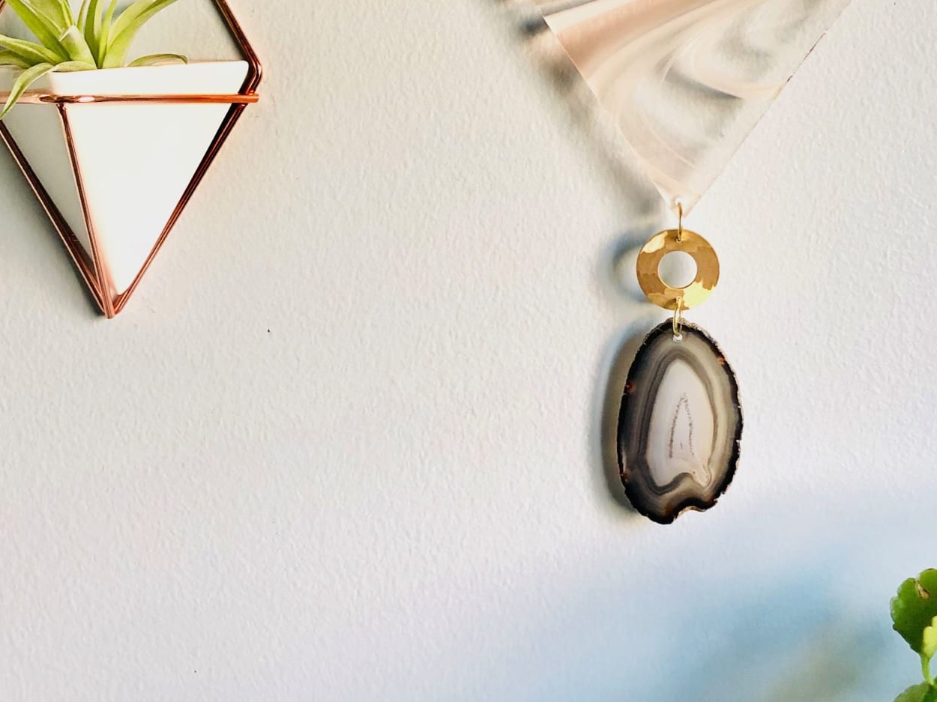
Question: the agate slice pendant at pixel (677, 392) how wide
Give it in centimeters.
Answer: 4.2

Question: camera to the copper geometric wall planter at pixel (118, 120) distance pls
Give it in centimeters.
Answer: 58.4

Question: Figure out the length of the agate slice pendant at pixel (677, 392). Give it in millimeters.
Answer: 115

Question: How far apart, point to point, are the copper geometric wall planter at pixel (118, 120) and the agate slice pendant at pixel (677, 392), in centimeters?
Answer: 22.3

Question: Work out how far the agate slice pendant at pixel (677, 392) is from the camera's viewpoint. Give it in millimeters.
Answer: 611

